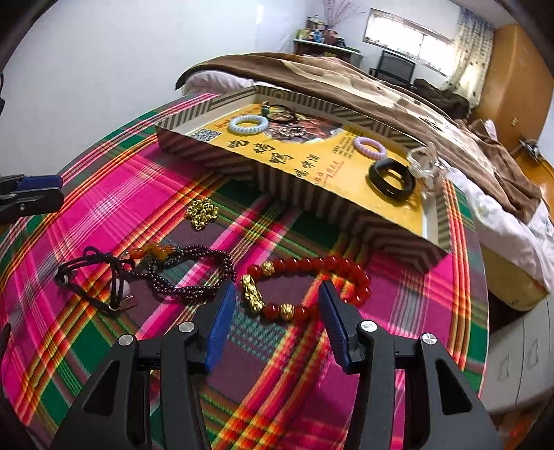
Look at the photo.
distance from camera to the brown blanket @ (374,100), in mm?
682 millimeters
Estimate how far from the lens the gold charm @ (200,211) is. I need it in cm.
16.5 centimeters
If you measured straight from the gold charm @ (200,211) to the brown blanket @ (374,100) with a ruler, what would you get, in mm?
869 millimeters
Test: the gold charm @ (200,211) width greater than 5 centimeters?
nope
